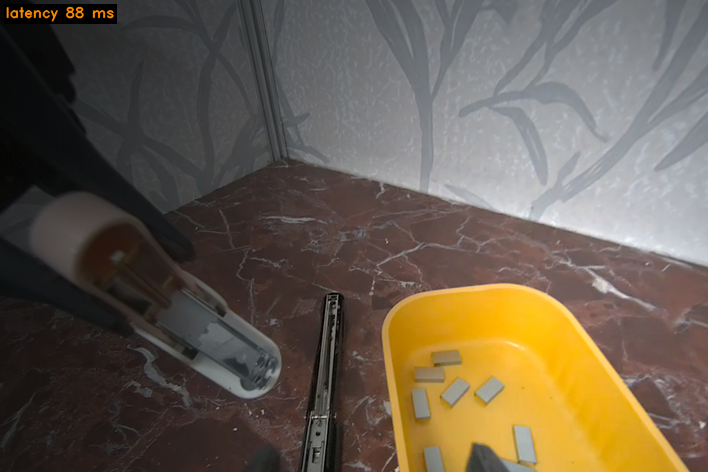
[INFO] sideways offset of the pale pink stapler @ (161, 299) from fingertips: left 7.0 cm
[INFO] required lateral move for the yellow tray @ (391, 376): right
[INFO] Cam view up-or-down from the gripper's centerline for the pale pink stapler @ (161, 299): up
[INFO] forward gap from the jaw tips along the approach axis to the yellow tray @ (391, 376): 14.1 cm
